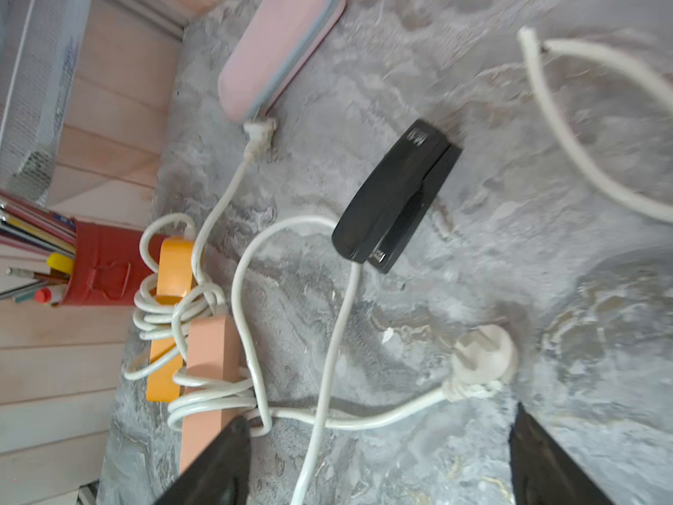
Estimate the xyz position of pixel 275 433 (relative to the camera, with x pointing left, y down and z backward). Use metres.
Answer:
(0.051, 0.149, -0.333)

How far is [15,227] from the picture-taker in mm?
405

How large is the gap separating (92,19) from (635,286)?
0.752 m

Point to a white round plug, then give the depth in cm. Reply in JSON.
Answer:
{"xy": [484, 354], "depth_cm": 19.5}

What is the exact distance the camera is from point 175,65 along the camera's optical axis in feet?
2.177

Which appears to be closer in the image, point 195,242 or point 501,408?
point 501,408

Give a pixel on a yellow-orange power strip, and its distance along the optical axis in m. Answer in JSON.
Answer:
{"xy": [175, 256], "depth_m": 0.373}

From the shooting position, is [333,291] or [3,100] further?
[3,100]

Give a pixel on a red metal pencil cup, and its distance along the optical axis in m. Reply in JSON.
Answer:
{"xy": [103, 266], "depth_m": 0.430}

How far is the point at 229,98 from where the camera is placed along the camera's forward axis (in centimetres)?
38.8

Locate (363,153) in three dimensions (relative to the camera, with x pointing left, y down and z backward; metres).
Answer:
(-0.024, -0.079, -0.298)

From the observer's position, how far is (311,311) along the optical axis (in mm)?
319

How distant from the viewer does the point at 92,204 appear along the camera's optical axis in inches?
24.08

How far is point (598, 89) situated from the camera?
17.7 centimetres

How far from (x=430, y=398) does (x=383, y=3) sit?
0.302 metres

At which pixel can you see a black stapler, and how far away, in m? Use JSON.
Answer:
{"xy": [399, 195], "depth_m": 0.222}

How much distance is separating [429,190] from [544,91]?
0.090m

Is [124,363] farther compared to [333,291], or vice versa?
[124,363]

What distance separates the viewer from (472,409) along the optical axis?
21.2 cm

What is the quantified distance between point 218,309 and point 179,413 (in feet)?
0.294

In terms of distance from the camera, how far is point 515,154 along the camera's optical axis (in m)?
0.208
